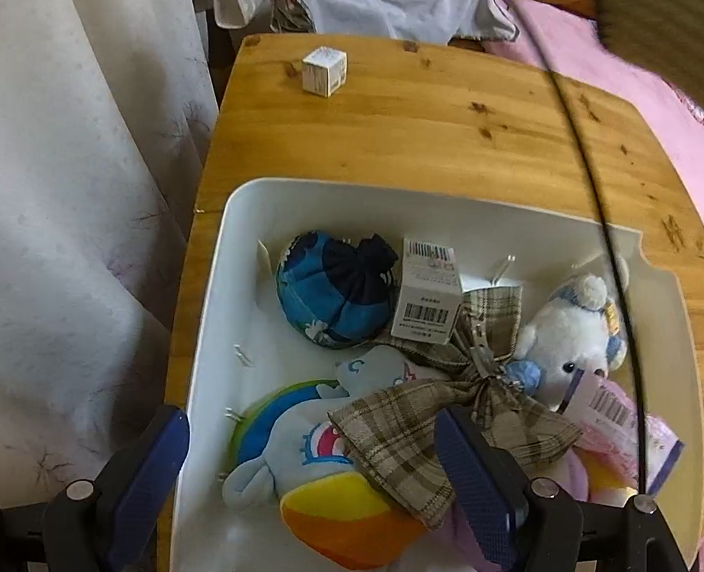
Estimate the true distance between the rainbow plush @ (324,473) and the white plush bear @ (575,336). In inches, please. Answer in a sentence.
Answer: The 3D distance between the rainbow plush @ (324,473) and the white plush bear @ (575,336) comes to 7.1 in.
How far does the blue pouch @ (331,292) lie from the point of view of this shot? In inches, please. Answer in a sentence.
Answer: The estimated depth of the blue pouch @ (331,292) from the camera is 8.6 in.
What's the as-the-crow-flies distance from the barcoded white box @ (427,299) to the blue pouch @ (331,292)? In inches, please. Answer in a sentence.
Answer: A straight line from the barcoded white box @ (427,299) to the blue pouch @ (331,292) would be 2.2 in long.
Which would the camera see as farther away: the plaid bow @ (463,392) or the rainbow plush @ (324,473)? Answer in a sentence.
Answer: Given the plaid bow @ (463,392) and the rainbow plush @ (324,473), the farther one from the lens is the plaid bow.
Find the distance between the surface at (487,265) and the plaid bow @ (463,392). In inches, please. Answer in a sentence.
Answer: As the crow flies, the surface at (487,265) to the plaid bow @ (463,392) is 4.4 in.
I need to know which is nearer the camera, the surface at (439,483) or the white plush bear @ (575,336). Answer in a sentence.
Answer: Checking the surface at (439,483) against the white plush bear @ (575,336), the one with less depth is the surface at (439,483).
